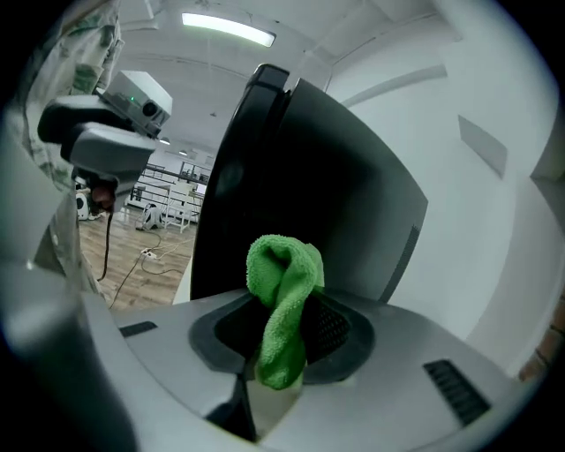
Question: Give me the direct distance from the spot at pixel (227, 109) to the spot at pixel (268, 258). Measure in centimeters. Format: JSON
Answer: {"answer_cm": 455.2}

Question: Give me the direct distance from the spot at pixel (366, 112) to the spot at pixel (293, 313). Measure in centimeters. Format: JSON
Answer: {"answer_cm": 119.1}

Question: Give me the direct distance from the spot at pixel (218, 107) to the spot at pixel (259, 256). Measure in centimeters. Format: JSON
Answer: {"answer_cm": 457.8}

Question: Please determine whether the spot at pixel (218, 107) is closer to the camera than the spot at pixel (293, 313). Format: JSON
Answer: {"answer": false}

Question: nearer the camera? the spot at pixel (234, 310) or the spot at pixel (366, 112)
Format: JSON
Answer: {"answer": "spot at pixel (234, 310)"}

